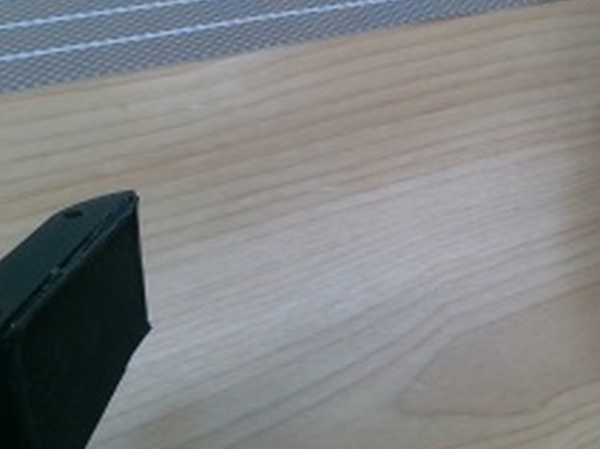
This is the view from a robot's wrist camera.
Is the spot at [368, 129] nearer the camera than the spot at [226, 399], or is it the reverse?
A) the spot at [368, 129]
B) the spot at [226, 399]
Answer: B) the spot at [226, 399]
From the camera, how far is the spot at [382, 387]?
A) 6.8 cm
B) 3.2 cm
C) 14.4 cm
Answer: C) 14.4 cm
Straight-line distance, the spot at [226, 399] to the spot at [157, 302]?
A) 0.4 cm
B) 1.5 cm
C) 0.8 cm
D) 2.8 cm
Answer: D) 2.8 cm
Need to know how much deeper the spot at [584, 211] is than the spot at [447, 424].
A) 3.3 cm
B) 4.8 cm
Answer: A) 3.3 cm
Can you tell if the spot at [157, 302] is closer to the camera than the spot at [436, 140]?
A) Yes
B) No
Answer: A) Yes
What distance is there between the spot at [447, 424] and the spot at [382, 387]?
A) 1.7 cm
B) 4.7 cm
C) 2.8 cm
Answer: A) 1.7 cm
